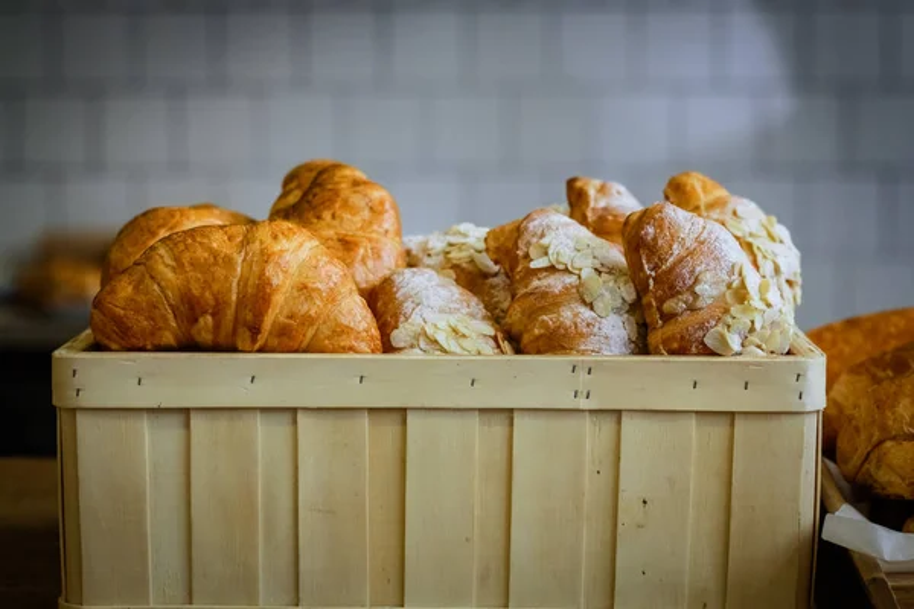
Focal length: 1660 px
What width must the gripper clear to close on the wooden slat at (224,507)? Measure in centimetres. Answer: roughly 3.5 cm
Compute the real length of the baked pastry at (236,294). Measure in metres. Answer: Around 0.142 m, longest side.
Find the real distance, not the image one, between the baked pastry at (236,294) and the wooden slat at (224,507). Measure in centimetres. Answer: 11.1 cm
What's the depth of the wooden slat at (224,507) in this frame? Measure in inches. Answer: Roughly 34.1 in.
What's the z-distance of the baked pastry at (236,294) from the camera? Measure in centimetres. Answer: It's about 86.2 cm away.
